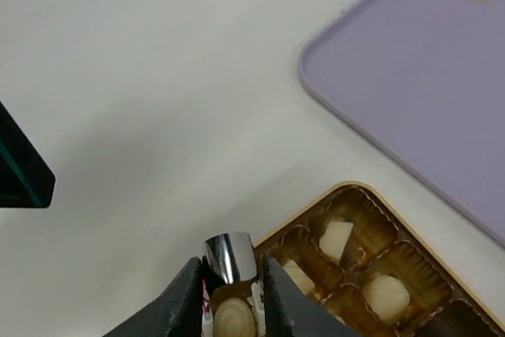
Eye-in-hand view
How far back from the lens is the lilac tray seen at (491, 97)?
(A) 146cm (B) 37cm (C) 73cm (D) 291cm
(B)
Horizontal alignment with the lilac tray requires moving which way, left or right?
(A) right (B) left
(A)
